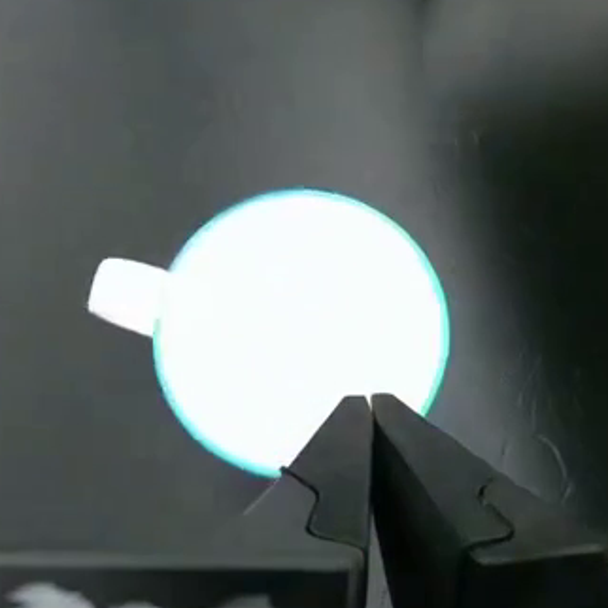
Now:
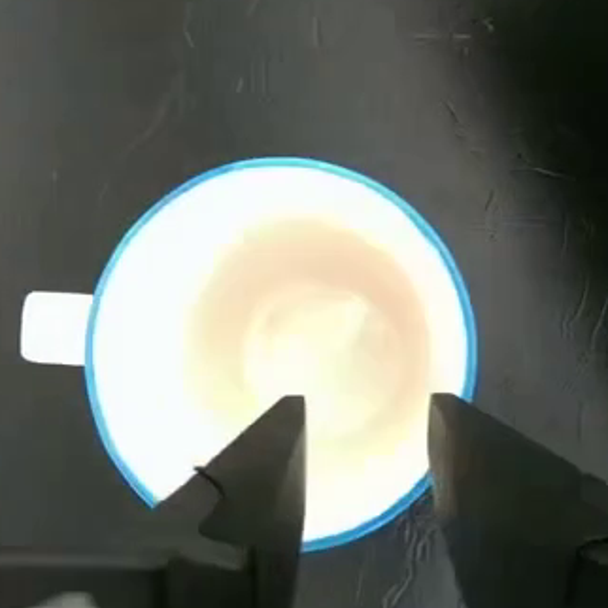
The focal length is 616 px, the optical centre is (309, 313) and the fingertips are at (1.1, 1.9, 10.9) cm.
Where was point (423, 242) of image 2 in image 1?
[428, 281]
